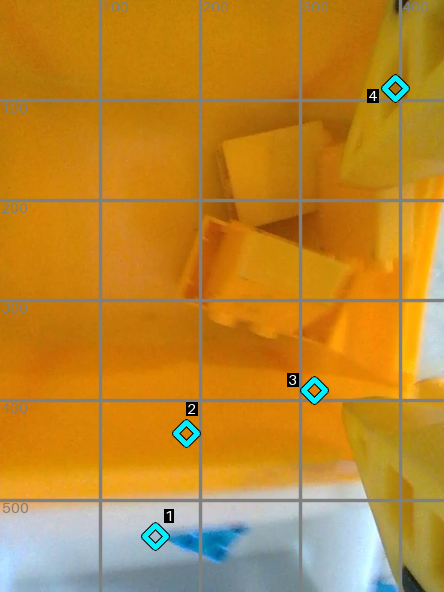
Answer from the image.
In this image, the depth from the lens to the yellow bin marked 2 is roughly 10 centimetres.
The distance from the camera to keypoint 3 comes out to 12 centimetres.
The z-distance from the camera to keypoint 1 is 18 centimetres.
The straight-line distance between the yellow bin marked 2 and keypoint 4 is 9 centimetres.
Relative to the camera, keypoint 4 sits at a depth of 7 centimetres.
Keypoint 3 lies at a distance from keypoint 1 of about 12 centimetres.
